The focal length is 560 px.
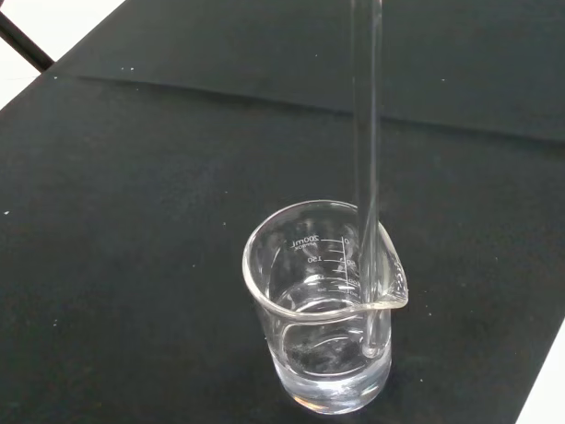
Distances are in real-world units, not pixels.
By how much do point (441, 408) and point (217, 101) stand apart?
321 millimetres

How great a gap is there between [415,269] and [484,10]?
315 millimetres

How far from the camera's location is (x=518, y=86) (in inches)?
18.07

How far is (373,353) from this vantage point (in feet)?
0.879

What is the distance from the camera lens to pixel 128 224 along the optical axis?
414mm

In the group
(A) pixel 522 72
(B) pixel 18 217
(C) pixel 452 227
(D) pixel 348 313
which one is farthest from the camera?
(A) pixel 522 72

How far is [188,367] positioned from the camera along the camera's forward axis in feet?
1.078

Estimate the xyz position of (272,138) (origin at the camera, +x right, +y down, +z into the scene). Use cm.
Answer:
(-0.8, -6.0, 45.7)

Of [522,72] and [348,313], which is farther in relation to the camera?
[522,72]

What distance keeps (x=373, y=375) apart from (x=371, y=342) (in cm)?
3.2

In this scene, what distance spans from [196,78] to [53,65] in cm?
16.5

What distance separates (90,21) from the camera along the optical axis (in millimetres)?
642

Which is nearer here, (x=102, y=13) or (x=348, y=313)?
(x=348, y=313)

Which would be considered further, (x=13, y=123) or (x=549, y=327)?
(x=13, y=123)

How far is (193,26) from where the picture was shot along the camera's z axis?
0.599 metres

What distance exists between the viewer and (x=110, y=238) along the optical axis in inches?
16.03

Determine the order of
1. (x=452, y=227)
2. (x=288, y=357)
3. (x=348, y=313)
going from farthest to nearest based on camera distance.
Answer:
(x=452, y=227) → (x=288, y=357) → (x=348, y=313)

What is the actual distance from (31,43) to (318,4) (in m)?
0.303

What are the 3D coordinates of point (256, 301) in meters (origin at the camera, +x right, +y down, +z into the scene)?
(-0.011, 0.039, 0.244)

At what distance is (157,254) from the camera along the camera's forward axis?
0.390 m

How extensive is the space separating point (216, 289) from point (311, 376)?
4.35 inches

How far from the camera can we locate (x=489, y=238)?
0.362 m

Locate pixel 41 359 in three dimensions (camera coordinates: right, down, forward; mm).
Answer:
(-146, 90, 346)
